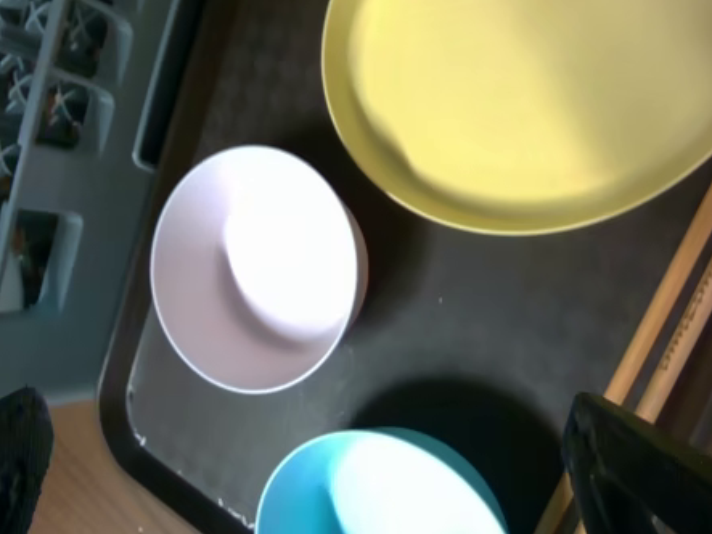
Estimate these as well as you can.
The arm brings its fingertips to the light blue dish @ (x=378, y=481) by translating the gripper 3.9 centimetres to the right, 15.0 centimetres down and 12.1 centimetres forward.
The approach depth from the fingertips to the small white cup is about 20.5 centimetres.
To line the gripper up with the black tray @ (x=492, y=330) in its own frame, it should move 8.9 centimetres to the right and 6.7 centimetres down.
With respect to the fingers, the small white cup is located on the left.
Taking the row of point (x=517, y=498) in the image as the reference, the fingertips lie above it.
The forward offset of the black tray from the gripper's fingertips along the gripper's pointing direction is 13.5 centimetres.
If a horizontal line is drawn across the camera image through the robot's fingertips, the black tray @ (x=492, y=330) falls above it.
